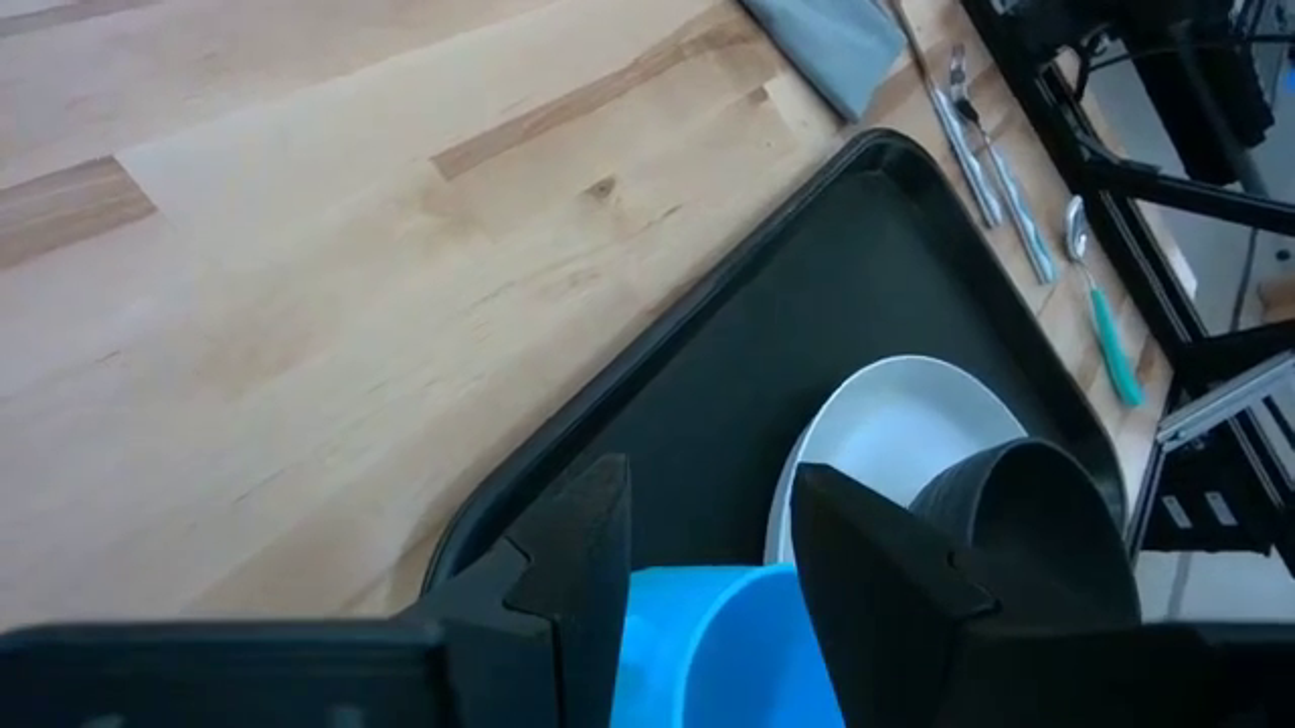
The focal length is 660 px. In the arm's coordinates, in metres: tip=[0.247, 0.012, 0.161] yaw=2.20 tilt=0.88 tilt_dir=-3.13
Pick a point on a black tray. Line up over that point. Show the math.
Black tray: pixel (812, 304)
Spot straight below the gripper: (419, 545)
Gap right in the image ≈ 0.205 m
Gap up in the image ≈ 0.144 m
Image right, in the arm's axes = (cos(yaw), sin(yaw)) = (cos(2.20), sin(2.20)) = (-0.589, 0.808)
Image up, in the arm's axes = (-sin(yaw), cos(yaw)) = (-0.808, -0.589)
Move = gap right · image right + gap up · image up = 0.205 · (-0.589, 0.808) + 0.144 · (-0.808, -0.589) = (-0.237, 0.081) m
Goal = tip + move = (0.247, 0.012) + (-0.237, 0.081) = (0.010, 0.093) m
Distance to move = √((-0.237)² + 0.081²) = 0.250 m
Already lined up (within 0.02 m)? 0.250 ≥ 0.02, so no
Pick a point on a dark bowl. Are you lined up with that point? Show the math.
Dark bowl: pixel (1037, 530)
Spot straight below the gripper: (419, 545)
Gap right in the image ≈ 0.312 m
Gap up in the image ≈ 0.015 m
Image right, in the arm's axes = (cos(yaw), sin(yaw)) = (cos(2.20), sin(2.20)) = (-0.589, 0.808)
Image up, in the arm's axes = (-sin(yaw), cos(yaw)) = (-0.808, -0.589)
Move = gap right · image right + gap up · image up = 0.312 · (-0.589, 0.808) + 0.015 · (-0.808, -0.589) = (-0.196, 0.243) m
Goal = tip + move = (0.247, 0.012) + (-0.196, 0.243) = (0.051, 0.255) m
Distance to move = √((-0.196)² + 0.243²) = 0.312 m
Lined up (within 0.02 m)? 0.312 ≥ 0.02, so no
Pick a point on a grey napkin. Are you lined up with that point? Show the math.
Grey napkin: pixel (830, 49)
Spot straight below the gripper: (419, 545)
Gap right in the image ≈ 0.228 m
Gap up in the image ≈ 0.334 m
Image right, in the arm's axes = (cos(yaw), sin(yaw)) = (cos(2.20), sin(2.20)) = (-0.589, 0.808)
Image up, in the arm's axes = (-sin(yaw), cos(yaw)) = (-0.808, -0.589)
Move = gap right · image right + gap up · image up = 0.228 · (-0.589, 0.808) + 0.334 · (-0.808, -0.589) = (-0.404, -0.013) m
Goal = tip + move = (0.247, 0.012) + (-0.404, -0.013) = (-0.157, -0.001) m
Distance to move = √((-0.404)² + (-0.013)²) = 0.404 m
Lined up (within 0.02 m)? 0.404 ≥ 0.02, so no
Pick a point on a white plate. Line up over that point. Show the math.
White plate: pixel (873, 429)
Spot straight below the gripper: (419, 545)
Gap right in the image ≈ 0.242 m
Gap up in the image ≈ 0.072 m
Image right, in the arm's axes = (cos(yaw), sin(yaw)) = (cos(2.20), sin(2.20)) = (-0.589, 0.808)
Image up, in the arm's axes = (-sin(yaw), cos(yaw)) = (-0.808, -0.589)
Move = gap right · image right + gap up · image up = 0.242 · (-0.589, 0.808) + 0.072 · (-0.808, -0.589) = (-0.201, 0.153) m
Goal = tip + move = (0.247, 0.012) + (-0.201, 0.153) = (0.046, 0.165) m
Distance to move = √((-0.201)² + 0.153²) = 0.253 m
Already lined up (within 0.02 m)? 0.253 ≥ 0.02, so no
